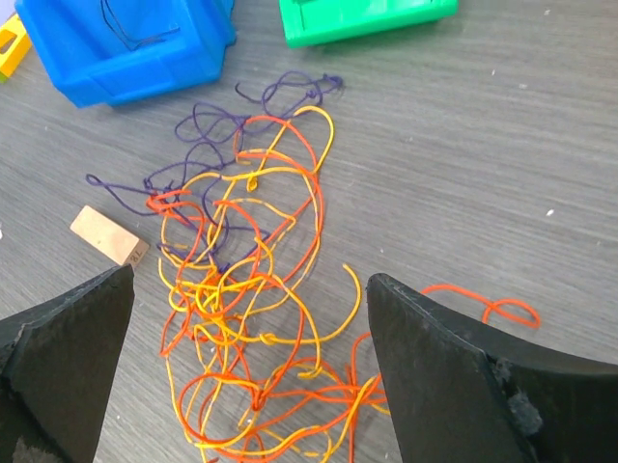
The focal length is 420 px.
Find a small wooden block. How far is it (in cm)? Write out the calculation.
Location: (125, 248)
Edge pixels: (100, 250), (117, 225)
Size in the image = sqrt((117 - 100)^2 + (250 - 225)^2) = 30 px
True size: about 2.4 cm
Depth = focal length * true size / size in the image = 420 * 2.4 / 30 = 33.6 cm
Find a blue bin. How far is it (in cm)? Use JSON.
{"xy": [119, 34], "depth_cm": 44.0}
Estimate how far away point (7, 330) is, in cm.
8.9
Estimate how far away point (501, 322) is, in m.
0.21
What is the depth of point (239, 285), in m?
0.27
